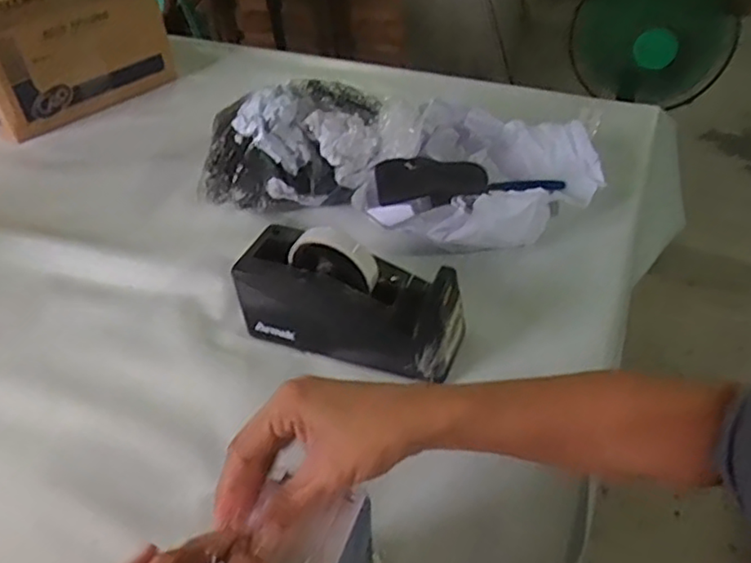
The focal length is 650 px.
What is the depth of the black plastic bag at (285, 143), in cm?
76.9
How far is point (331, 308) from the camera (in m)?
0.559
